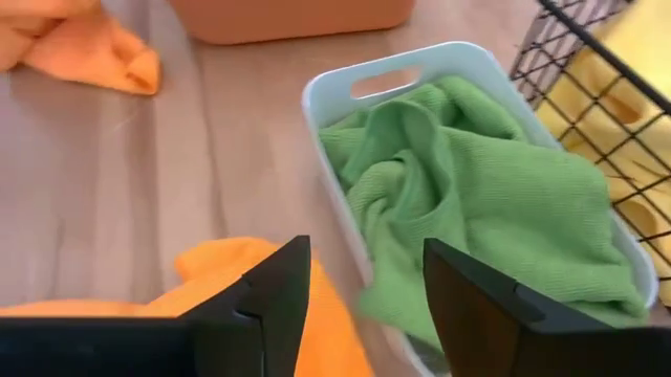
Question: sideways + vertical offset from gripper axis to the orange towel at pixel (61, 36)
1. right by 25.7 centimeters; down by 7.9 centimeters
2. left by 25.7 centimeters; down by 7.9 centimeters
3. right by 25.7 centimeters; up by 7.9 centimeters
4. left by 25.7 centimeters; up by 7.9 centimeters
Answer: 4. left by 25.7 centimeters; up by 7.9 centimeters

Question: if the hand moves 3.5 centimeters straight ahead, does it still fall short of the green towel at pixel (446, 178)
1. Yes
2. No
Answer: 1. Yes

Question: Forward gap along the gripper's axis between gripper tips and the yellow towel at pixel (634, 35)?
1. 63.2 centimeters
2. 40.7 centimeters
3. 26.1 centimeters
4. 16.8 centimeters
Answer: 4. 16.8 centimeters

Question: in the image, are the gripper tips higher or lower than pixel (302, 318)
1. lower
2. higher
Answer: 2. higher

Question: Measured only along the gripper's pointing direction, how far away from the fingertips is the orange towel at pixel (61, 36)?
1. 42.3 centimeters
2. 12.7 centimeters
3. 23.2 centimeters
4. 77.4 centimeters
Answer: 3. 23.2 centimeters

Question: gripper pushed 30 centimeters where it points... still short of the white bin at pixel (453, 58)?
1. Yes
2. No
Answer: 2. No

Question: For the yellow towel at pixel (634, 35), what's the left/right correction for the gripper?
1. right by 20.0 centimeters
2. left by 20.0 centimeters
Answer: 1. right by 20.0 centimeters

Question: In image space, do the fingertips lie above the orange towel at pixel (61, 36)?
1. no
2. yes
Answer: 1. no

